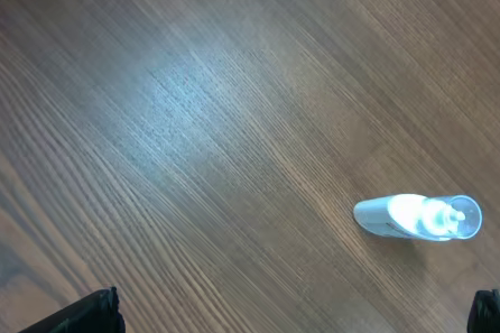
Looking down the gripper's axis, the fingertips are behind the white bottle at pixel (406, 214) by seven inches.
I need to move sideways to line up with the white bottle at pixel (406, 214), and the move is three inches right.
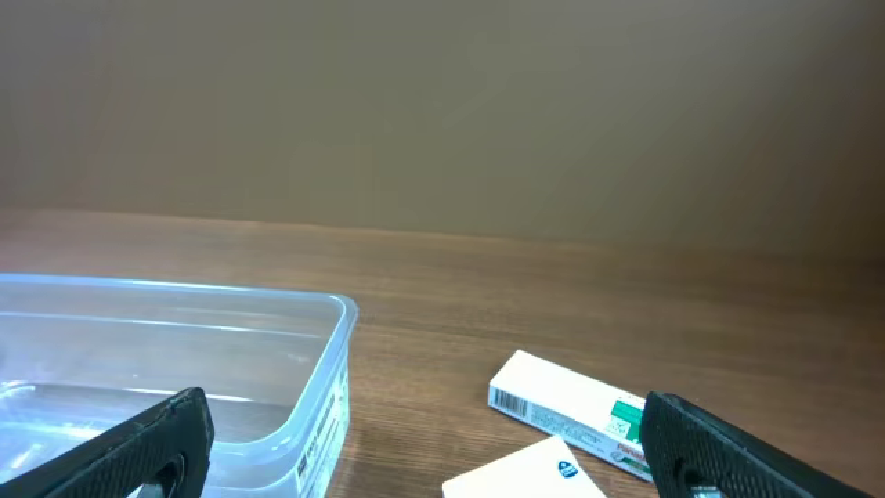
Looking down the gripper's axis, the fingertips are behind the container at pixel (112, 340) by eight inches.
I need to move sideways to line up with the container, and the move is ten inches left.
